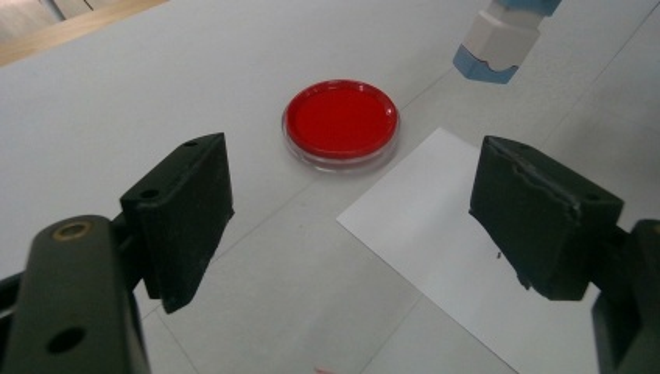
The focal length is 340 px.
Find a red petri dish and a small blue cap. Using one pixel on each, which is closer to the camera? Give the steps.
Red petri dish: pixel (340, 120), depth ≈ 23.0 cm
Small blue cap: pixel (473, 67), depth ≈ 15.2 cm
Depths: 15.2 < 23.0
Closer: small blue cap
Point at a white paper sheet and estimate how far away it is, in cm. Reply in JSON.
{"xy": [408, 218], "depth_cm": 19.6}
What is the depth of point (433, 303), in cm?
16.6
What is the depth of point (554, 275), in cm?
6.2
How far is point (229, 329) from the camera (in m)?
0.161
